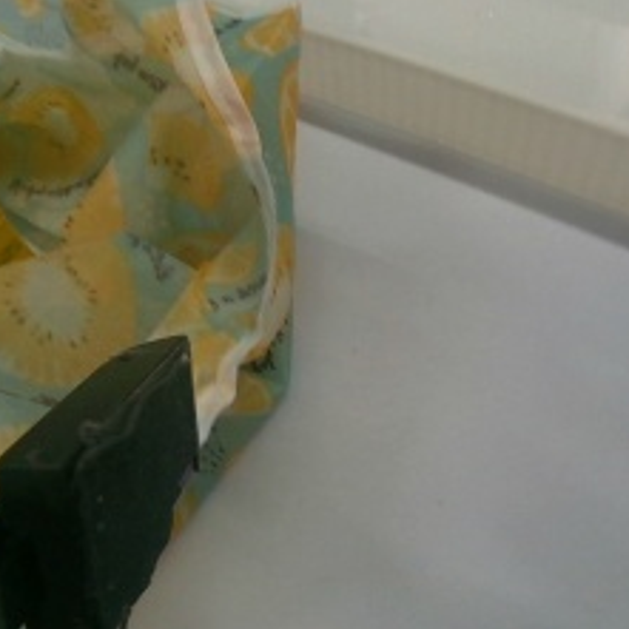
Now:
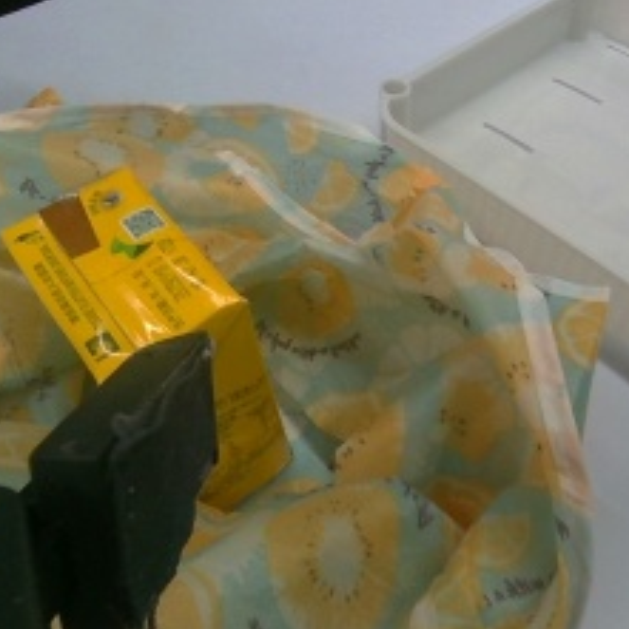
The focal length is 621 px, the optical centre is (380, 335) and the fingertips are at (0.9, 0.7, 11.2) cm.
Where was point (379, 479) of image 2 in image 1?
[105, 236]
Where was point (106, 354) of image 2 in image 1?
out of view
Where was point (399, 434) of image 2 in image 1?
[114, 185]
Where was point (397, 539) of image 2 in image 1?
[130, 289]
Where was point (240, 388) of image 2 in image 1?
out of view
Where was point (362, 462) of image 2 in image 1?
[85, 226]
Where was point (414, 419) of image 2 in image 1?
[125, 167]
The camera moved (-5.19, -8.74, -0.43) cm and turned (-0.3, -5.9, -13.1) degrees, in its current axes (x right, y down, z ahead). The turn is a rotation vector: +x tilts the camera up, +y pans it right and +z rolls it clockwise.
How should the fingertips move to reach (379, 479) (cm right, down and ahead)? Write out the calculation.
In image 1: (105, 236)
Lens distortion: small
With the camera's turn undone = (105, 236) rotated by (0.3, 5.9, 13.1) degrees = (206, 186)
Parallax in y = 186 - 479 = -293 px
Pixels from centre = 186 - 335 = -149 px
Depth = (focal length × move down - pixels from centre × move ahead) / parallax = (621 × (-8.74) - (-149) × (-0.43)) / (-293) = (-5427.54 - 64.07) / (-293) = -5491.61 / (-293) = 18.7 cm
Right of the camera = (x - centre x) × depth / focal length = (379 - 380) × 18.7 / 621 = 0.0 cm
Down from the camera = (y - centre y) × depth / focal length = (479 - 335) × 18.7 / 621 = 4.3 cm
From the fingertips = (right, down, depth) - fingertips = (0.0, 4.3, 18.7) - (0.9, 0.7, 11.2) = (-0.9, 3.6, 7.5) cm
Between the fingers? no
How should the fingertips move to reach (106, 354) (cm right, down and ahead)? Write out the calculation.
In image 1: out of view, so can't triangulate
Depth ≈ 14.3 cm
Right of the camera = (x - centre x) × depth / focal length = (106 - 380) × 14.3 / 621 = -6.3 cm
Down from the camera = (y - centre y) × depth / focal length = (354 - 335) × 14.3 / 621 = 0.4 cm
From the fingertips = (right, down, depth) - fingertips = (-6.3, 0.4, 14.3) - (0.9, 0.7, 11.2) = (-7.2, -0.3, 3.1) cm
Between the fingers? no
